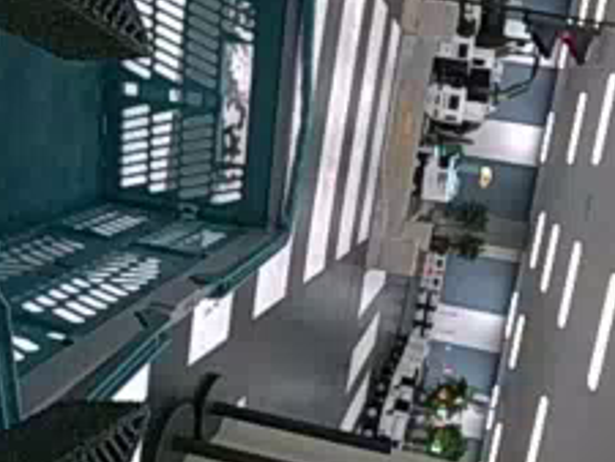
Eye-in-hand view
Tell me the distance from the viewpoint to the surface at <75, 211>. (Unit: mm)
It's 463 millimeters away.

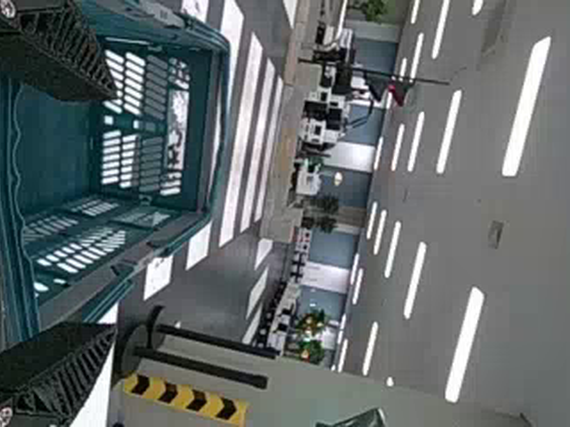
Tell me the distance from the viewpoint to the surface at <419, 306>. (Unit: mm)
It's 5948 millimeters away.

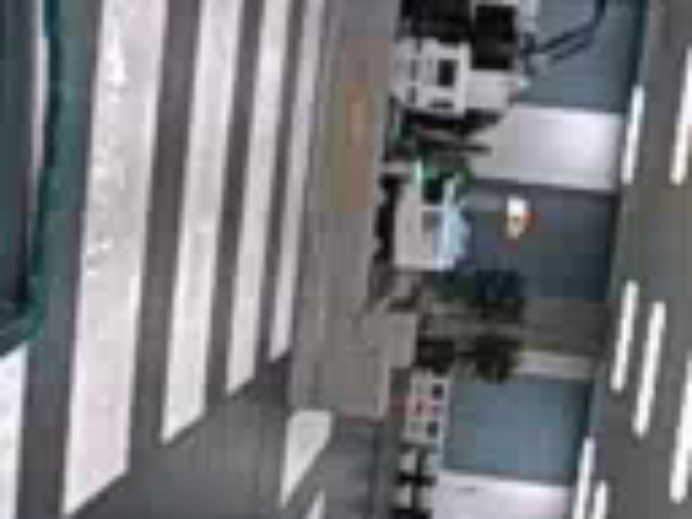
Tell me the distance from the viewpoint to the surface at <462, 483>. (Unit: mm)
It's 13884 millimeters away.

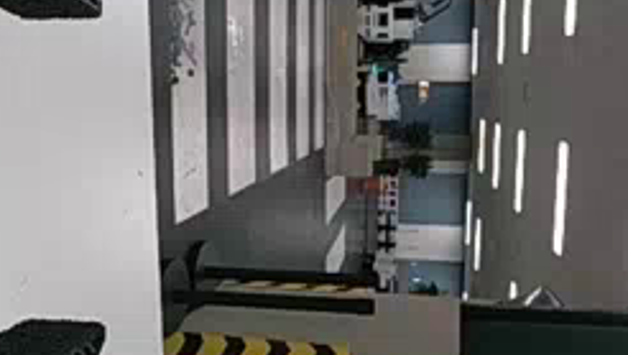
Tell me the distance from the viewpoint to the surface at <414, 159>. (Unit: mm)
It's 11921 millimeters away.

